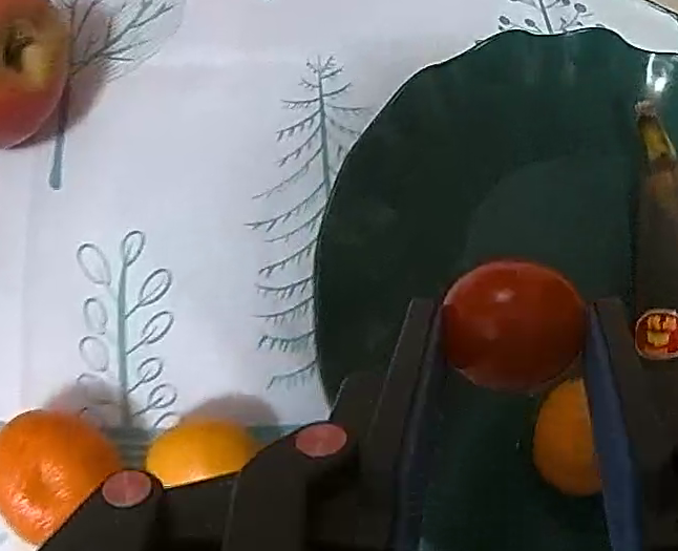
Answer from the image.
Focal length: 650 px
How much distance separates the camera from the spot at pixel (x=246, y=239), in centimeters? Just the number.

23.7

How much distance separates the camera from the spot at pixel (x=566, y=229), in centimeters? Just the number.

24.4

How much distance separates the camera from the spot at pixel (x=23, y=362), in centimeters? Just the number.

21.5

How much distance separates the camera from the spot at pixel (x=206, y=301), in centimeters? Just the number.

22.9

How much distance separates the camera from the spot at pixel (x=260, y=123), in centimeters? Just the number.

25.2

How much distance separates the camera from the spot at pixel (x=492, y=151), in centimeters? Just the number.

24.7

